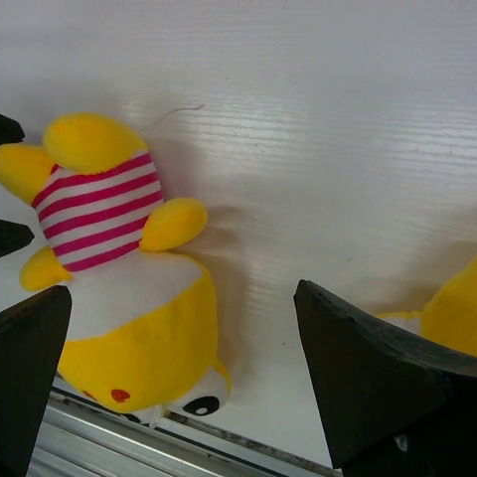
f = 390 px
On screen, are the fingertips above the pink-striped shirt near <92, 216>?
No
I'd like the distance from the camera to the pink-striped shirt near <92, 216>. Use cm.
22.0 centimetres
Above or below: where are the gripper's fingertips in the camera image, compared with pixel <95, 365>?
Above
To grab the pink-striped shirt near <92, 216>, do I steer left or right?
Left
